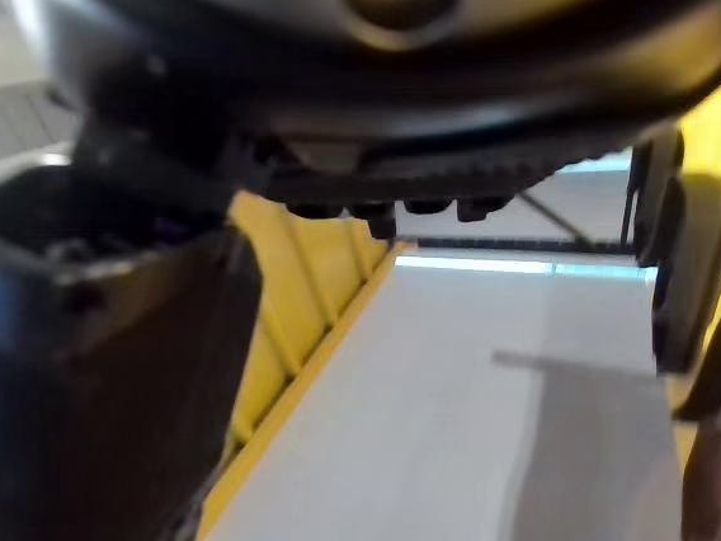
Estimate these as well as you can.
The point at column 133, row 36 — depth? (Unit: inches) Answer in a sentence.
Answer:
The distance between the lens and the point at column 133, row 36 is 1.7 in.
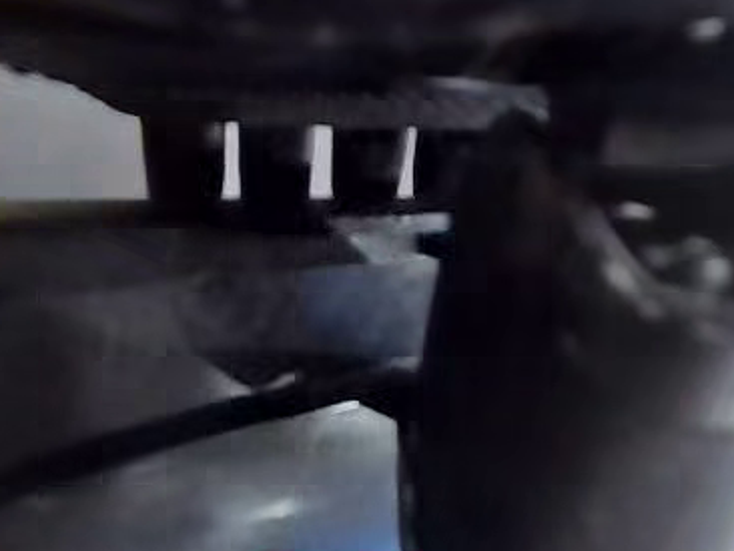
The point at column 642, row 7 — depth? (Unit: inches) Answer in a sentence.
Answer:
The distance between the lens and the point at column 642, row 7 is 1.9 in.
